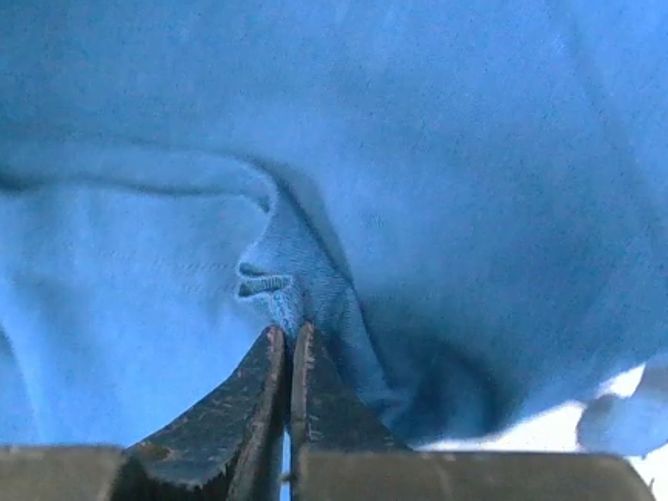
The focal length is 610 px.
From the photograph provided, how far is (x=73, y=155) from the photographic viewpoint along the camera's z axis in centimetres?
15.6

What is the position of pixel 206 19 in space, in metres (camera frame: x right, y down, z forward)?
(-0.029, -0.053, 0.138)

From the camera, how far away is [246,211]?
151 mm

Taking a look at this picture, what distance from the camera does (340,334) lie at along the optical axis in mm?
149

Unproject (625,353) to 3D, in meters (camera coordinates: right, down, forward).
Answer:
(0.067, 0.024, 0.140)

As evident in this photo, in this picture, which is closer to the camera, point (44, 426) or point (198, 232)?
point (198, 232)

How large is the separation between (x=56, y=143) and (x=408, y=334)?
0.10 meters

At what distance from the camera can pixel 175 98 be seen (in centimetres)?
14.6

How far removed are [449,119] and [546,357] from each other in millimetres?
60

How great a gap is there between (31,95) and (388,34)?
9.3 centimetres

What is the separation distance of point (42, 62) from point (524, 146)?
4.65 inches

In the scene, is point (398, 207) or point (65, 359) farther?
point (65, 359)

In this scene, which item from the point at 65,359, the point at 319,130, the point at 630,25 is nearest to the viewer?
the point at 630,25

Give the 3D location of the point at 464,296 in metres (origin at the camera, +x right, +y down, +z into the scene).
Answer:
(0.031, 0.011, 0.145)

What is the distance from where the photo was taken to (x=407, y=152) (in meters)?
0.14

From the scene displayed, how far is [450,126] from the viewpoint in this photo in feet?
0.43

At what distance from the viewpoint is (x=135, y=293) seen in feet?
0.54

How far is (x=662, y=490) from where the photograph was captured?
0.15 m

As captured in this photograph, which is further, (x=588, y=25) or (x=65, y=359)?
(x=65, y=359)

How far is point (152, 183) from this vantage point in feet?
0.50

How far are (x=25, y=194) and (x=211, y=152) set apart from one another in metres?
0.05

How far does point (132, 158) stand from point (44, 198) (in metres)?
0.03

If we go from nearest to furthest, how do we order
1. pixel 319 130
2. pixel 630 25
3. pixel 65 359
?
pixel 630 25 < pixel 319 130 < pixel 65 359
